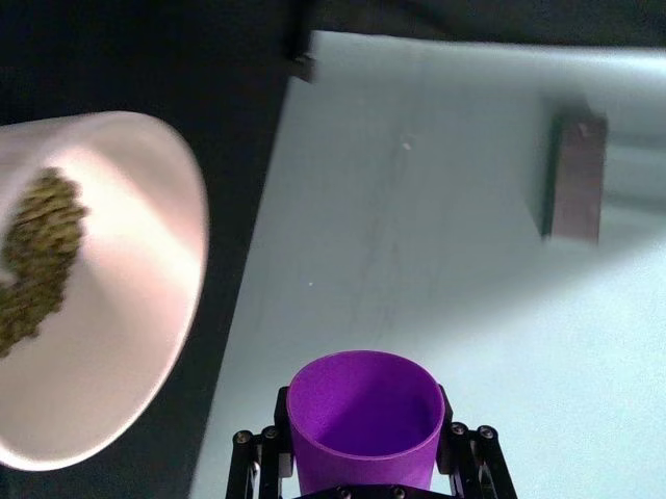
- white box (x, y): Not in view
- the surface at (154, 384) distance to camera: 7.8 inches
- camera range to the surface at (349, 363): 6.4 inches
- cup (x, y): (364, 421)
